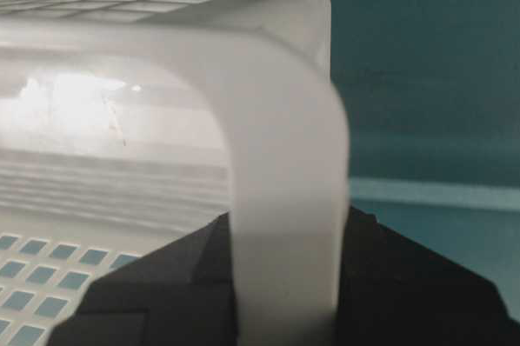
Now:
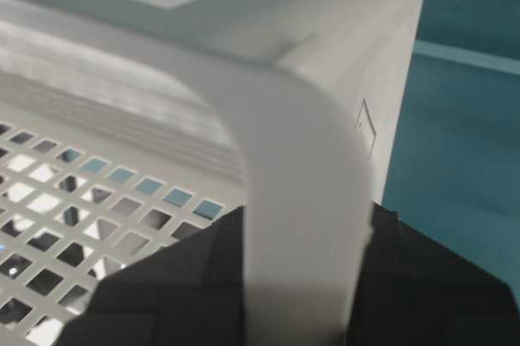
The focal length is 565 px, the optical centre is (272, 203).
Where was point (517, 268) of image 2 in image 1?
out of view
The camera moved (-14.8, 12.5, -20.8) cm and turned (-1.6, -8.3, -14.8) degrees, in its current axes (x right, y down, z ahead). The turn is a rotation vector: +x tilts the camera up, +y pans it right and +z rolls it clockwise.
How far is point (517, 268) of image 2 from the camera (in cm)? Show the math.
In image 1: out of view, so can't triangulate
Depth by eye ≈ 59.9 cm
